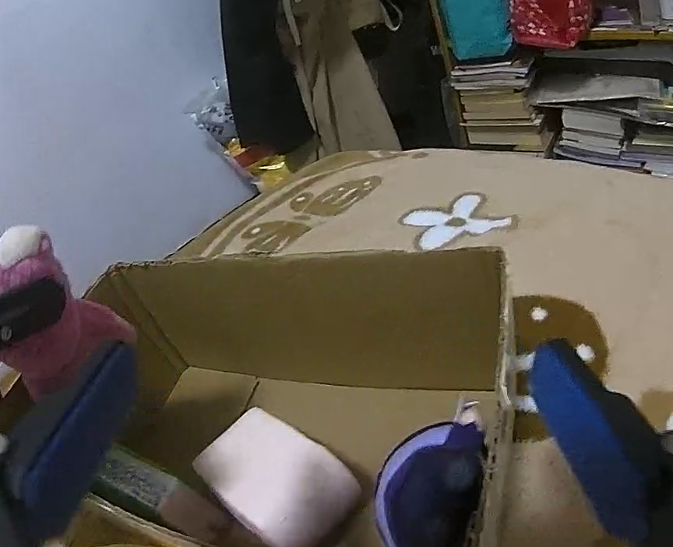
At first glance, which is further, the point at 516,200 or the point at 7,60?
the point at 7,60

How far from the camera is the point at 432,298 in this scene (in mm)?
227

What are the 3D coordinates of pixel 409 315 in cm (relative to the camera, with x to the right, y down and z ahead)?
(3.6, 2.2, 24.0)

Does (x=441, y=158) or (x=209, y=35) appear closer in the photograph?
(x=441, y=158)

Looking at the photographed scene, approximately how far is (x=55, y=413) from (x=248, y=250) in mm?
440

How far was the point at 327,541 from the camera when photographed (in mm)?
224

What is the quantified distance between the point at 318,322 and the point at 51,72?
3.584 ft

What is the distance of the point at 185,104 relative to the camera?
121.8 centimetres

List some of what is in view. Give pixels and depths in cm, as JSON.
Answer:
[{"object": "pink pillow", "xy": [279, 474], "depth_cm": 21.1}, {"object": "open cardboard box", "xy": [304, 287], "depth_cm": 24.9}, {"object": "purple plush doll", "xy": [431, 484], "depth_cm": 14.1}]

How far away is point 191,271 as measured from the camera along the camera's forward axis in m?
0.271

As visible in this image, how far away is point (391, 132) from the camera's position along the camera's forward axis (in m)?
1.168

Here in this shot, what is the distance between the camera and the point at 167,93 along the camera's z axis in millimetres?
1175

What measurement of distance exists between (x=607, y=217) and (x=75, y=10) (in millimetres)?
1213

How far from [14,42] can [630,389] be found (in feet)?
4.198

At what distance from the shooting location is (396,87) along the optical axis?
1.187 m

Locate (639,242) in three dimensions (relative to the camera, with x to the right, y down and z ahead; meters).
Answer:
(0.240, -0.017, 0.327)

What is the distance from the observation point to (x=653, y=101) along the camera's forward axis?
2.710ft

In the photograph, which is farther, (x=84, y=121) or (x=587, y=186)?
(x=84, y=121)
